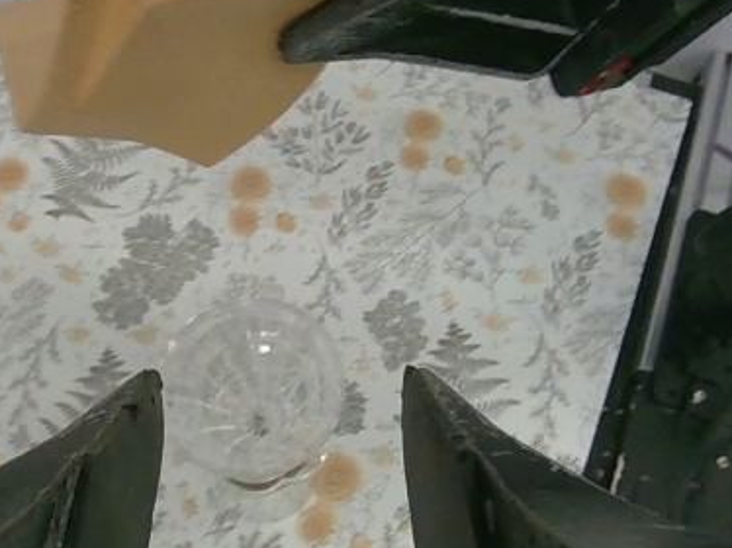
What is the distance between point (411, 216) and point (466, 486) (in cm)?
63.6

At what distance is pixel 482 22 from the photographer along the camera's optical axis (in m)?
0.22

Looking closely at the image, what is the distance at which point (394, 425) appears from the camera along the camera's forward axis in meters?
0.63

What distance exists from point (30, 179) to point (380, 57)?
594mm

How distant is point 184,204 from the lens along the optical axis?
715mm

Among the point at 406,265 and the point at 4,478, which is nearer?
the point at 4,478

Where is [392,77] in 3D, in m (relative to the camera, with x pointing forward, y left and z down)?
(0.800, -0.026, -0.202)

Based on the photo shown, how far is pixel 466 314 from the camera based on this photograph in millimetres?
684

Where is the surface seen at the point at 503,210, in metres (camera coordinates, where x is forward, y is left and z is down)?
(0.735, -0.127, -0.059)

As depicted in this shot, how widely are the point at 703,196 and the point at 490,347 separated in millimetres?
263

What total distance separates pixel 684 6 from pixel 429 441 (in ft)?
0.45

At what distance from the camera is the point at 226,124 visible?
0.24 metres

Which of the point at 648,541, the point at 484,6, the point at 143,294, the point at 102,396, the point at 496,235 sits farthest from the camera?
the point at 496,235

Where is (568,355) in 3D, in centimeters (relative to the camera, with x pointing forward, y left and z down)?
(67.3, -17.1, 7.0)

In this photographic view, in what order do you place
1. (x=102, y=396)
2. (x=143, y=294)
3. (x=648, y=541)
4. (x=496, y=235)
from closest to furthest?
1. (x=648, y=541)
2. (x=102, y=396)
3. (x=143, y=294)
4. (x=496, y=235)

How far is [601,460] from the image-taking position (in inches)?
25.02

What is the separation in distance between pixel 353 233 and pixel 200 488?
0.27m

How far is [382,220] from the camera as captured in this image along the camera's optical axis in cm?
72.2

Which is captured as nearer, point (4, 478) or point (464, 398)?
point (4, 478)

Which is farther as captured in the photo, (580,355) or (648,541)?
(580,355)

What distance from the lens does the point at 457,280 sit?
699mm

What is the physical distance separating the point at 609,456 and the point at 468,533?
583mm

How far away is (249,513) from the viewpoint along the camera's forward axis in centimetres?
59.3
